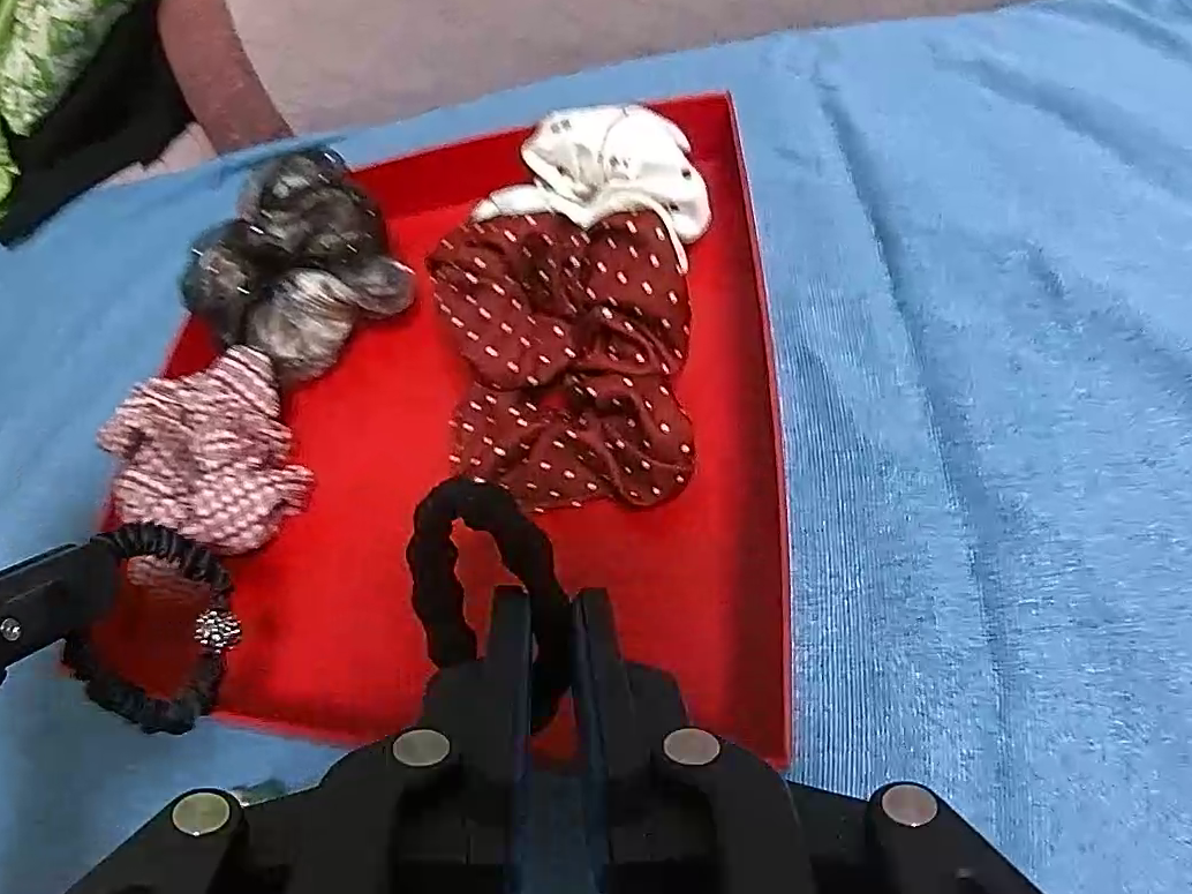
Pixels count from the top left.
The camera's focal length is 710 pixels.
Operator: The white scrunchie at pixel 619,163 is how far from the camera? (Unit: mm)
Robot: It's about 233 mm away.
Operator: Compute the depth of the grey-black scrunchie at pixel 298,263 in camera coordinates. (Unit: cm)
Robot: The grey-black scrunchie at pixel 298,263 sits about 26.1 cm away.
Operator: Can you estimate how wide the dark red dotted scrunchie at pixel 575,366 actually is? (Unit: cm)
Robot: Roughly 6.2 cm.
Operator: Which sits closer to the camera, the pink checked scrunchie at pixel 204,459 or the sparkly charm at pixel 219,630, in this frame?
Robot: The sparkly charm is closer.
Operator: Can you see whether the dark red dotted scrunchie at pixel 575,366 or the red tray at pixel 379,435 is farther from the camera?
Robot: Probably the red tray.
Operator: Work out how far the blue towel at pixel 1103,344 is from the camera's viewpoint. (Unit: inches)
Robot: It's 6.9 in away.
